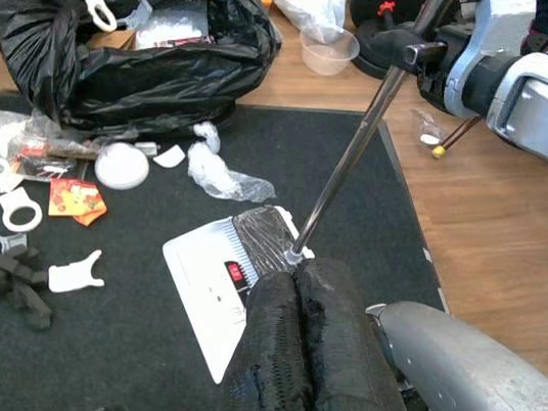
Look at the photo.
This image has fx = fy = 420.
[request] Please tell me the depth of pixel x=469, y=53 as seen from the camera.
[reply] 13.9 in
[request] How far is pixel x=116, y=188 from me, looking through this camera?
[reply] 32.6 in
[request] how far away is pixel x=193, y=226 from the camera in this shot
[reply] 32.3 in
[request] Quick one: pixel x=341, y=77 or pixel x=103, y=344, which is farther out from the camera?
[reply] pixel x=341, y=77
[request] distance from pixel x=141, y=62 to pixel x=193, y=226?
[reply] 12.8 in
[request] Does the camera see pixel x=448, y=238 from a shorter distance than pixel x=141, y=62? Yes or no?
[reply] no
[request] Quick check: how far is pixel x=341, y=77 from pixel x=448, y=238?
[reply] 21.2 in
